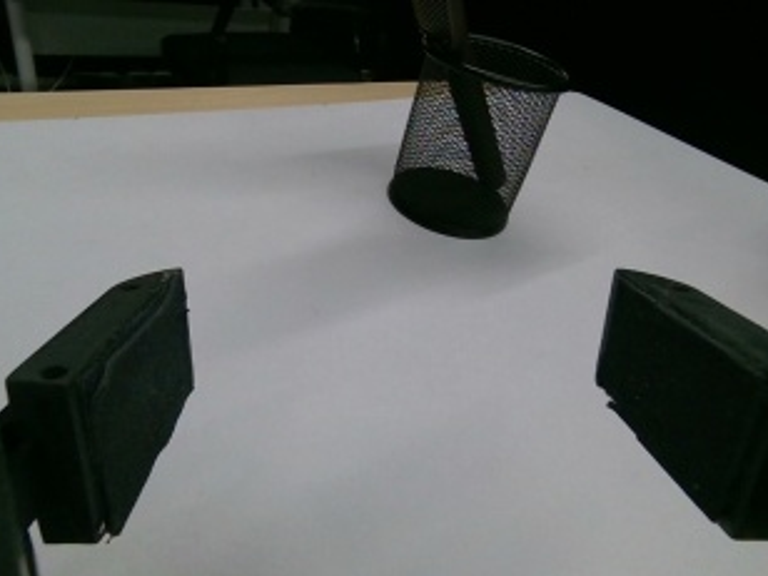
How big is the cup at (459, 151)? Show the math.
Real size ≈ 12.8 cm
Endpoints: (426, 225), (509, 43)
Apparent size = √((509 − 426)² + (225 − 43)²) = 200 px
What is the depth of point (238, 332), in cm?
23.7
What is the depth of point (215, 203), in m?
0.313
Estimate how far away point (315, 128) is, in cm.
42.8
